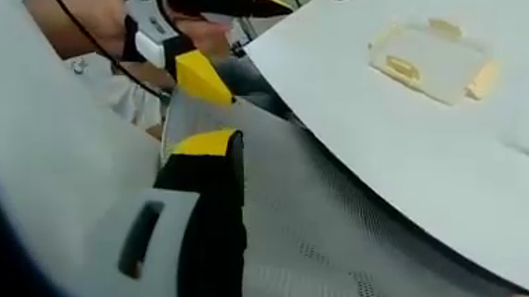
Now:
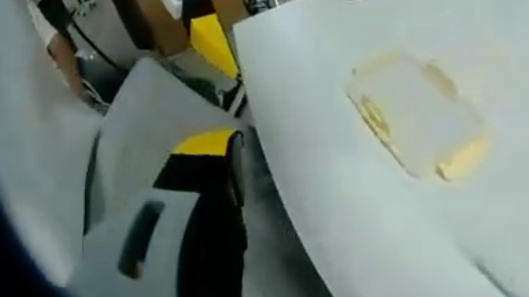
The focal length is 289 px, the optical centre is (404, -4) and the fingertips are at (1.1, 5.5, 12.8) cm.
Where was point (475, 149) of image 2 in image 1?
[488, 70]
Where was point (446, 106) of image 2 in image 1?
[453, 48]
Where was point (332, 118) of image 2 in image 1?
[363, 84]
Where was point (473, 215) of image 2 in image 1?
[508, 117]
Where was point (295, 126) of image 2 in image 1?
[331, 101]
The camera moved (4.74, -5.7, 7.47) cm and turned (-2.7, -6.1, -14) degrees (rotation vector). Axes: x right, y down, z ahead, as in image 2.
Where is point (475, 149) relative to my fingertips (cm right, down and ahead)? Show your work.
Match in image 1: (488, 70)
Lens distortion: too large to triangulate
Estimated depth ≈ 27.5 cm
Right of the camera ≈ 7.6 cm
Down from the camera ≈ 16.6 cm
From the fingertips = (right, down, depth) - fingertips = (7.6, 16.6, 27.5) - (1.1, 5.5, 12.8) = (6.5, 11.1, 14.7) cm
Between the fingers? no
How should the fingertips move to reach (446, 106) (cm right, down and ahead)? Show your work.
Match in image 1: (453, 48)
Lens distortion: too large to triangulate
Estimated depth ≈ 33.3 cm
Right of the camera ≈ 5.1 cm
Down from the camera ≈ 13.4 cm
From the fingertips = (right, down, depth) - fingertips = (5.1, 13.4, 33.3) - (1.1, 5.5, 12.8) = (4.0, 7.9, 20.5) cm
Between the fingers? no
